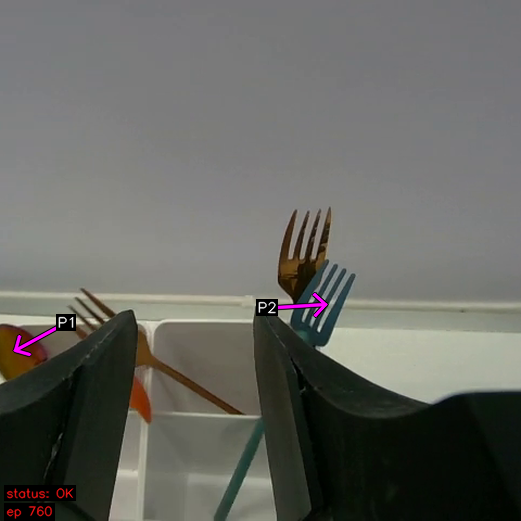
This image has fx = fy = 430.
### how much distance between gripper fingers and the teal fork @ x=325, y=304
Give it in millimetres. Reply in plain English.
The separation between the fingertips and the teal fork @ x=325, y=304 measures 93mm.

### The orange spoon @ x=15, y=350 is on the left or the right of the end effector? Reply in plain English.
The orange spoon @ x=15, y=350 lies to the gripper's left.

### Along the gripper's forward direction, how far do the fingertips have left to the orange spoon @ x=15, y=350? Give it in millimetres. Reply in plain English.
For the fingertips to be even with the orange spoon @ x=15, y=350, the arm must advance 48mm.

